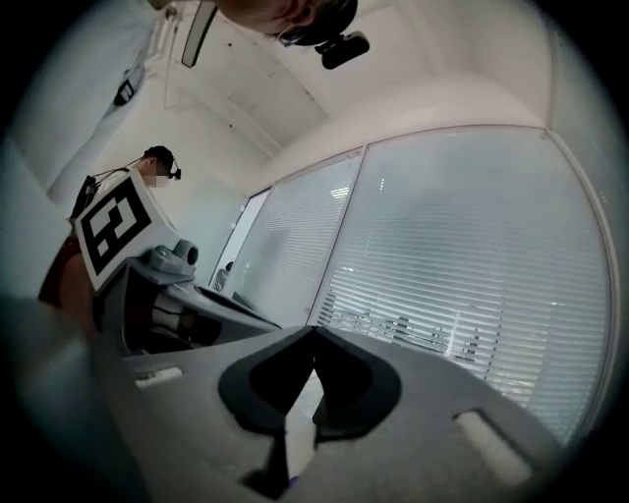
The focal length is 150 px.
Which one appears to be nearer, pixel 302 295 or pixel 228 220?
pixel 302 295

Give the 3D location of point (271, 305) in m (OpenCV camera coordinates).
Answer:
(-0.265, 0.327, 0.857)

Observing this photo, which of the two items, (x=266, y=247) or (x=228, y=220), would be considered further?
(x=228, y=220)

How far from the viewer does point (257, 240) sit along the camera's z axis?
134.3 cm

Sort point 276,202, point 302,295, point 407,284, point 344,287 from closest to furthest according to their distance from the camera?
point 407,284
point 344,287
point 302,295
point 276,202

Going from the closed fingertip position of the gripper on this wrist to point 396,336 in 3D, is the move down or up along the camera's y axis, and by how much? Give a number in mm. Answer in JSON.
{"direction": "down", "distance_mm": 222}

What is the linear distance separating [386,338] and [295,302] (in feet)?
1.539

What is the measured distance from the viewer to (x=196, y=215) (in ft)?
6.151

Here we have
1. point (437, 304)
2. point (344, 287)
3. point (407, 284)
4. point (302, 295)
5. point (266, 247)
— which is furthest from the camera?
point (266, 247)

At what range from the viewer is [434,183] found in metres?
0.489

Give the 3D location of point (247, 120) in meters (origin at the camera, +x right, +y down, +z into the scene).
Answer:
(-1.158, -2.237, 1.904)

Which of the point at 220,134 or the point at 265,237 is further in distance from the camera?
the point at 220,134

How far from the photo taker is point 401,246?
1.679 feet

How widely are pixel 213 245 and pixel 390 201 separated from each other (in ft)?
7.886

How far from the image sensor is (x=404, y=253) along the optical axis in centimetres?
49.4

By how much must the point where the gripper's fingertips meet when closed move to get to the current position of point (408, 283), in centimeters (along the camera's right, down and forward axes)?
(32.2, 5.5, 34.3)

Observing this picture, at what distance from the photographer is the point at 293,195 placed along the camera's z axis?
1.247 m

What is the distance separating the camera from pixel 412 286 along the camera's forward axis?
1.434 feet

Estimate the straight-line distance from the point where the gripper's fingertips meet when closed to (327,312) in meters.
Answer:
0.545

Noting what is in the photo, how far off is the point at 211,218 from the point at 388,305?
2525 mm

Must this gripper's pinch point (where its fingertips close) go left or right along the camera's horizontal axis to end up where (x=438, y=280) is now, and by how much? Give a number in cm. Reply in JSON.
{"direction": "right", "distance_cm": 39.7}

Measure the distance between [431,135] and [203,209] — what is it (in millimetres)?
2730

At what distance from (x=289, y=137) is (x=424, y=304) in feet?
9.211

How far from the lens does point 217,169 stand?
1.996 metres

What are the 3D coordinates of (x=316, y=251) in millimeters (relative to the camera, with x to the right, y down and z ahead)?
(9, 2, 790)

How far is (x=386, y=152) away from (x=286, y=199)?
2.926 ft

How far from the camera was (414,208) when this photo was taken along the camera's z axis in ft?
1.717
